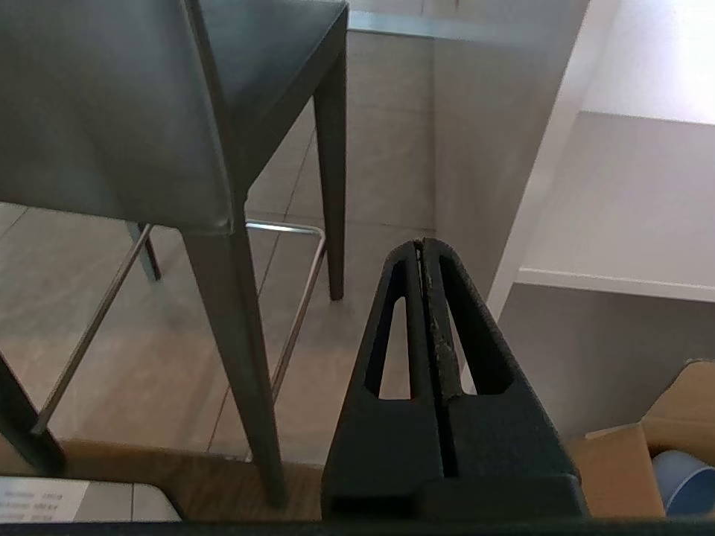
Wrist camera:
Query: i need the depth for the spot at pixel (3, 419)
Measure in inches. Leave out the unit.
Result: 25.5
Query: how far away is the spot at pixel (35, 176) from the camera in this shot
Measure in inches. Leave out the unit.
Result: 13.4
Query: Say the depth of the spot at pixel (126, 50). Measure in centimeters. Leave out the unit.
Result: 26.2
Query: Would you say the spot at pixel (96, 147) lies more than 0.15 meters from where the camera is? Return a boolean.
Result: True
